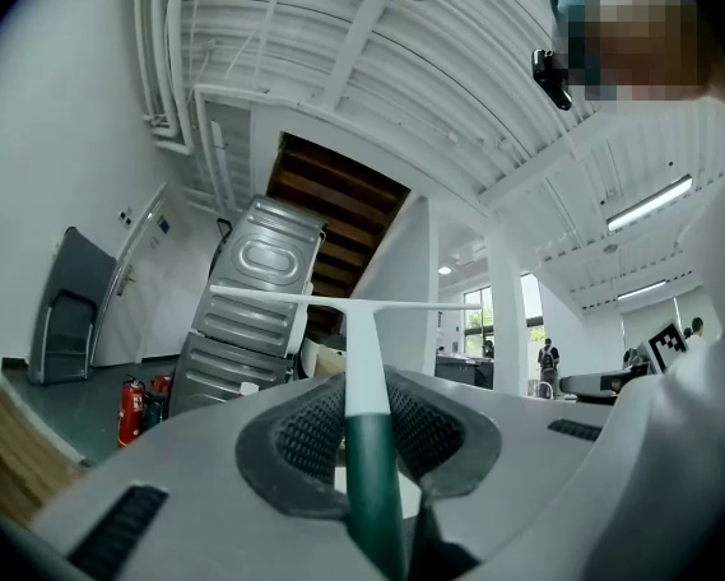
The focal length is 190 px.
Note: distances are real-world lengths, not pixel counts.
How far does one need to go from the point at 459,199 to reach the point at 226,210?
284.4cm

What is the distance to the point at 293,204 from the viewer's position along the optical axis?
69.74 inches

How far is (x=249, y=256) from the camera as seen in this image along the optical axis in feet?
2.971

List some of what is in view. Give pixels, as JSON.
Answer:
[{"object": "blade", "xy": [333, 300]}]

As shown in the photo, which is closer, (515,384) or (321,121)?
(321,121)

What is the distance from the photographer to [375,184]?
1670 millimetres

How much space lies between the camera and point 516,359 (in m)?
1.321

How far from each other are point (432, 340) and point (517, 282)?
1.174m

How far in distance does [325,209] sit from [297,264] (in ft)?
3.360

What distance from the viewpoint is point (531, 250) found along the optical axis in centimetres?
235.5

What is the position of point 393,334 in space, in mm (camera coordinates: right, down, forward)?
(252, 364, 1559)

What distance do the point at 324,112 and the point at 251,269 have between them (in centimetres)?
115.9

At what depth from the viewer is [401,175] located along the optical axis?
1.440 metres

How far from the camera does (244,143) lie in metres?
1.425

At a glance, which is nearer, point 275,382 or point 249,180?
point 275,382

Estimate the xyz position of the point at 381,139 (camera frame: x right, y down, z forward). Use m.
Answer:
(0.145, -1.105, 1.177)

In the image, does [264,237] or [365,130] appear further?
[365,130]

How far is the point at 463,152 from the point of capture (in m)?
1.341
